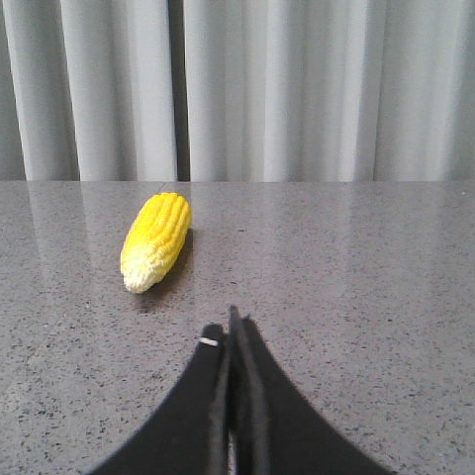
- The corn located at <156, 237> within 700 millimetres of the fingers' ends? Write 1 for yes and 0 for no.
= 1
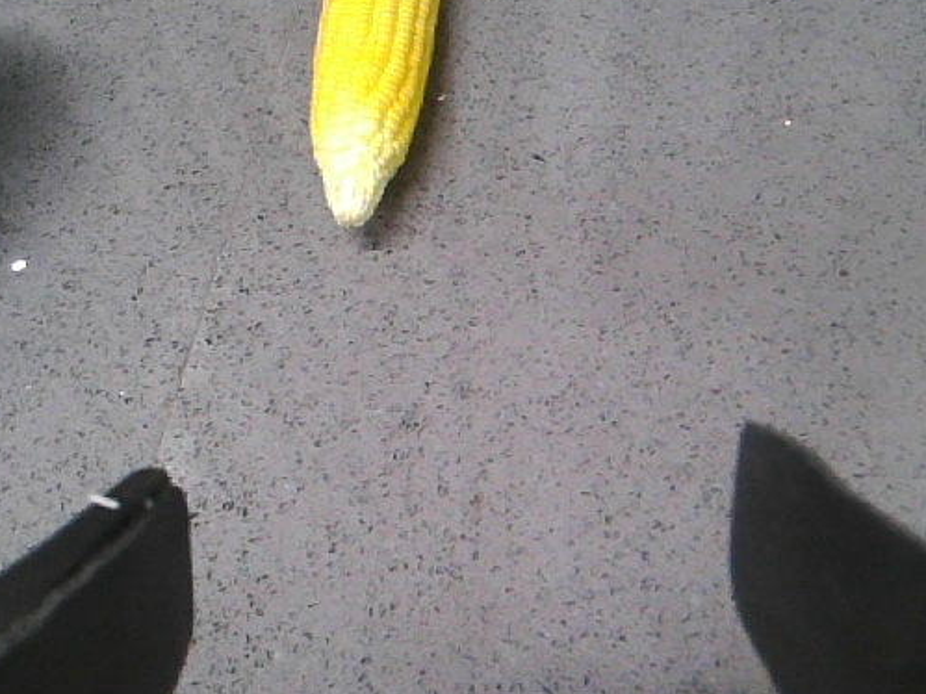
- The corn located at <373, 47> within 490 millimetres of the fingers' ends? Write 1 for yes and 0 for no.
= 1
